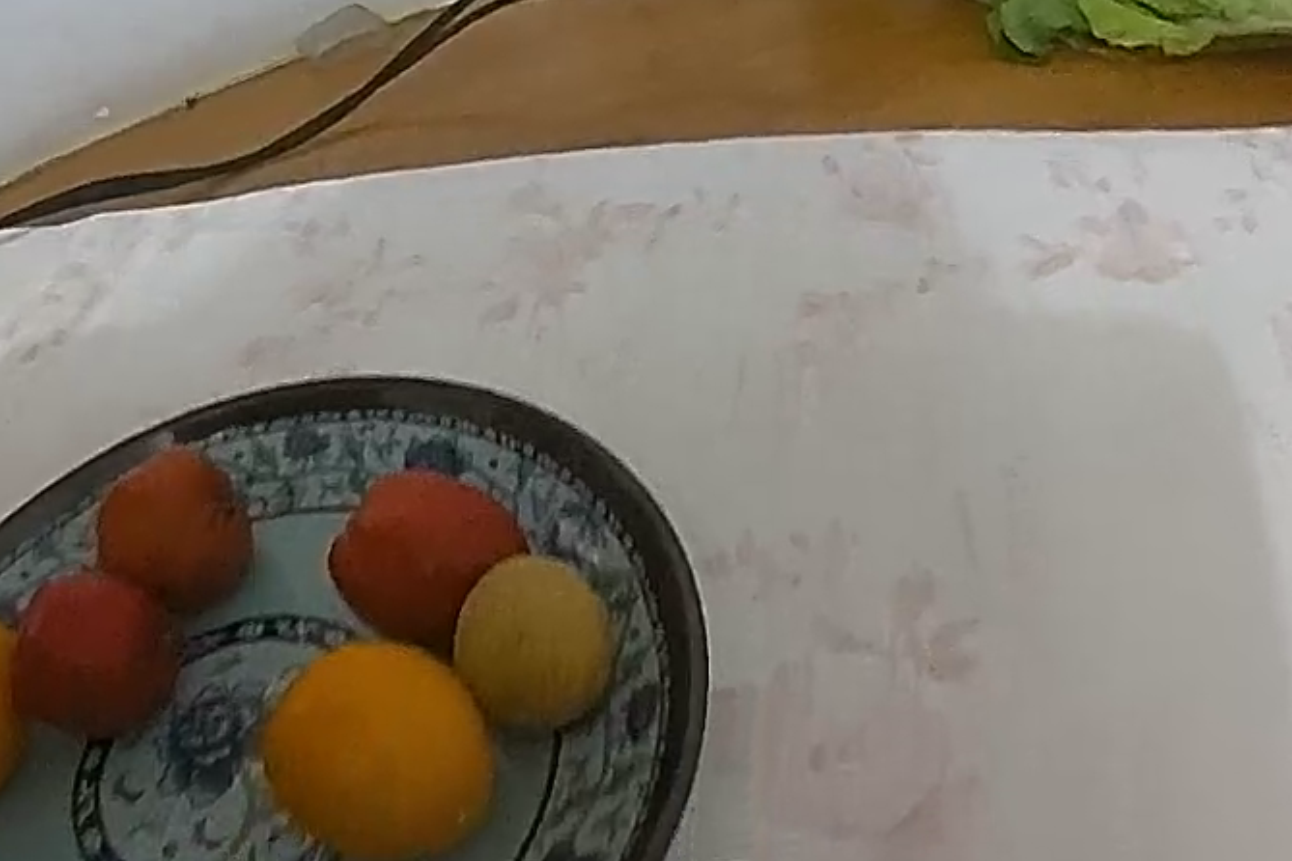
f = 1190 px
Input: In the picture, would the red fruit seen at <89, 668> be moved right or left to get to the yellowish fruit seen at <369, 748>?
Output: Right.
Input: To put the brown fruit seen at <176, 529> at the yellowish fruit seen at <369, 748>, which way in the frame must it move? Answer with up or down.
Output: Down.
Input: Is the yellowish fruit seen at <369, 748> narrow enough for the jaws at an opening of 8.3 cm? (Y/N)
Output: Y.
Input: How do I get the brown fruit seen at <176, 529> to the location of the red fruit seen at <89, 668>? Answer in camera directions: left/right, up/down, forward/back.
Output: 1.1 cm left / 2.6 cm down / 2.0 cm back.
